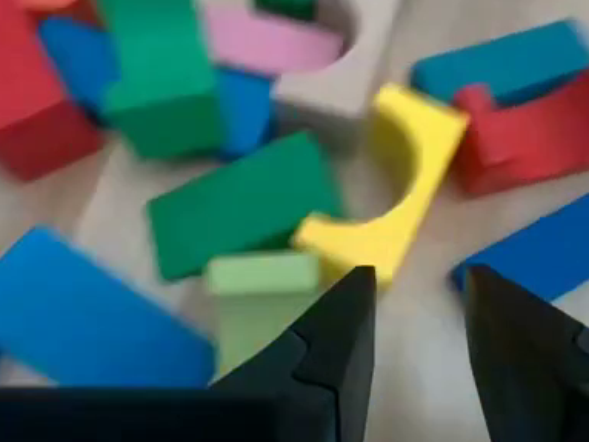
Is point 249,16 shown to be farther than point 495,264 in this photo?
Yes

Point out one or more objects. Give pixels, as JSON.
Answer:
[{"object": "yellow arch", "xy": [399, 184]}]

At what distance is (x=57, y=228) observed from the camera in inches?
6.91

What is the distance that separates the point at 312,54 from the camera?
178 mm

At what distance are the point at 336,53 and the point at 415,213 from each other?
0.072 meters

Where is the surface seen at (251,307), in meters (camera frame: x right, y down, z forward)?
(-0.011, 0.023, 0.140)

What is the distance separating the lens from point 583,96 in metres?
0.162

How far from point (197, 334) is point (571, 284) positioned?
11.6 cm

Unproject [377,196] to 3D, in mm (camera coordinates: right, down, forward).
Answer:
(30, -9, 174)

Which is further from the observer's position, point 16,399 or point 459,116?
point 459,116

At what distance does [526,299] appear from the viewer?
8.3 cm

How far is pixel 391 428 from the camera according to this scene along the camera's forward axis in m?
0.147

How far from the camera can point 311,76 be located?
0.159 metres

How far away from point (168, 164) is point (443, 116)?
0.096 meters

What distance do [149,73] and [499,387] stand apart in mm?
124

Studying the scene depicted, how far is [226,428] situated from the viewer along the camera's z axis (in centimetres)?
3.8

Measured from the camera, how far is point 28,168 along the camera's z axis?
6.96 inches
